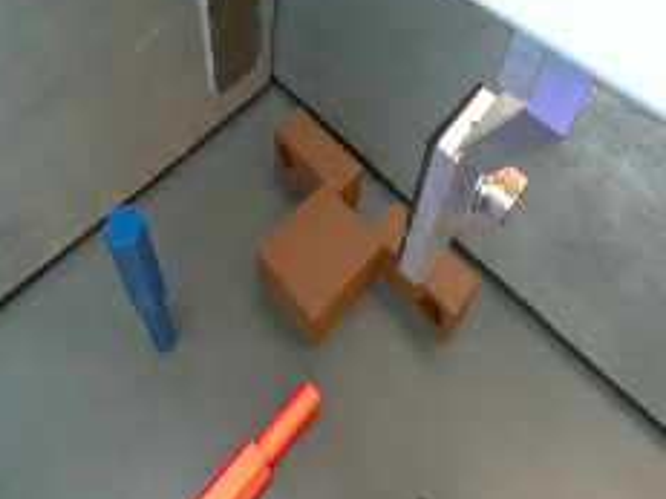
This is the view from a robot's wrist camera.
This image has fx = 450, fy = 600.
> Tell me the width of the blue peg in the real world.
0.8in.
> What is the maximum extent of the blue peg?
3.8in.
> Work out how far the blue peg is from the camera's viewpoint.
9.9in.
